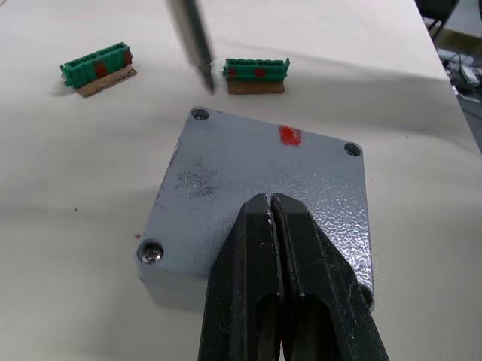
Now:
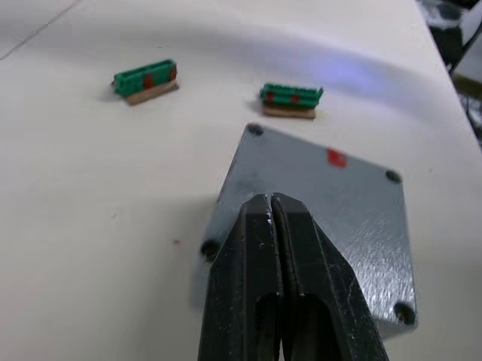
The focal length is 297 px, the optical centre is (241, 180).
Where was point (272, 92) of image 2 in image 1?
[233, 68]
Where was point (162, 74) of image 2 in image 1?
[115, 60]
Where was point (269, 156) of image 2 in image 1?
[216, 141]
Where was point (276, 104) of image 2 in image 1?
[240, 81]
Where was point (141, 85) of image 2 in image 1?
[93, 74]
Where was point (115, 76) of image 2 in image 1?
[61, 66]
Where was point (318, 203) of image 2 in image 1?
[268, 186]
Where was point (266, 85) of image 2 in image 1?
[227, 61]
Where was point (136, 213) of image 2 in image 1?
[91, 211]
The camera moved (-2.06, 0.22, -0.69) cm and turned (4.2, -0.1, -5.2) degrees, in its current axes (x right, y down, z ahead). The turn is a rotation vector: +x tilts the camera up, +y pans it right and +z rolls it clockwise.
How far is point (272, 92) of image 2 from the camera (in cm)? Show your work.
Match in image 1: (233, 68)
Lens distortion: small
With the camera's turn undone = (233, 68) rotated by (-4.2, 0.1, 5.2) degrees = (243, 92)
Parallax in x = 243 - 272 = -29 px
Pixels from centre = 243 - 241 = 2 px
Depth = (focal length * move right - pixels from centre * move ahead) / parallax = (297 * (-2.06) - 2 * (-0.69)) / (-29) = (-611.82 - (-1.38)) / (-29) = -610.44 / (-29) = 21.0 cm
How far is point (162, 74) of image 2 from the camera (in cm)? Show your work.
Match in image 1: (115, 60)
Lens distortion: small
With the camera's turn undone = (115, 60) rotated by (-4.2, 0.1, 5.2) degrees = (129, 74)
Parallax in x = 129 - 162 = -33 px
Pixels from centre = 129 - 241 = -112 px
Depth = (focal length * move right - pixels from centre * move ahead) / parallax = (297 * (-2.06) - (-112) * (-0.69)) / (-33) = (-611.82 - 77.28) / (-33) = -689.1 / (-33) = 20.9 cm
